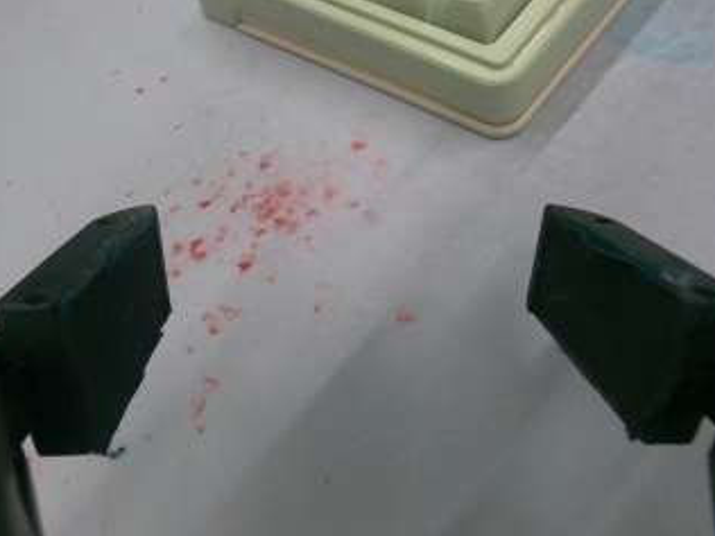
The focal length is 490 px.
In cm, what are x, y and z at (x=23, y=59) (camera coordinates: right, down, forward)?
(-17.5, -10.9, 24.4)

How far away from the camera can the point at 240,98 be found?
7.00 inches

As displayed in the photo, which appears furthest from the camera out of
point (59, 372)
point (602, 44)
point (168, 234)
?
point (168, 234)

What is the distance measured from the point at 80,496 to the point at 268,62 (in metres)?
0.156

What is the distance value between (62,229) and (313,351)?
11.9cm

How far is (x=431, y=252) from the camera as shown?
0.130m

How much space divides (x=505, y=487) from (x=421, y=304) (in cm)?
4.5

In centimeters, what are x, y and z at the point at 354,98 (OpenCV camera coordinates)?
(-0.1, -5.5, 16.0)

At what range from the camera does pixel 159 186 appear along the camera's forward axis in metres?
0.172

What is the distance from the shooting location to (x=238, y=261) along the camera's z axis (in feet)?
0.485

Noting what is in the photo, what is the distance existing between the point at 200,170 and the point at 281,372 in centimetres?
8.2

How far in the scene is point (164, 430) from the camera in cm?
13.2

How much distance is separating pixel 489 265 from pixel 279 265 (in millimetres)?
59

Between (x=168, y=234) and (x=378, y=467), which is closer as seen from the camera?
(x=378, y=467)

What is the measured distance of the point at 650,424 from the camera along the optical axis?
0.076m

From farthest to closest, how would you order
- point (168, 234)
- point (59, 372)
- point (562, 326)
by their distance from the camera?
point (168, 234), point (562, 326), point (59, 372)

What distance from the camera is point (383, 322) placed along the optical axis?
0.126m

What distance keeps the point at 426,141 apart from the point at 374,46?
0.101 ft

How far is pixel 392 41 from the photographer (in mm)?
134

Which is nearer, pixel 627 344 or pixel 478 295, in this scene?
pixel 627 344

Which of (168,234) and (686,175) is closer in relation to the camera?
(686,175)

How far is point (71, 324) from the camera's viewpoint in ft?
0.218

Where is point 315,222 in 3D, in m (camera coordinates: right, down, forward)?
(-0.013, -0.013, 0.145)
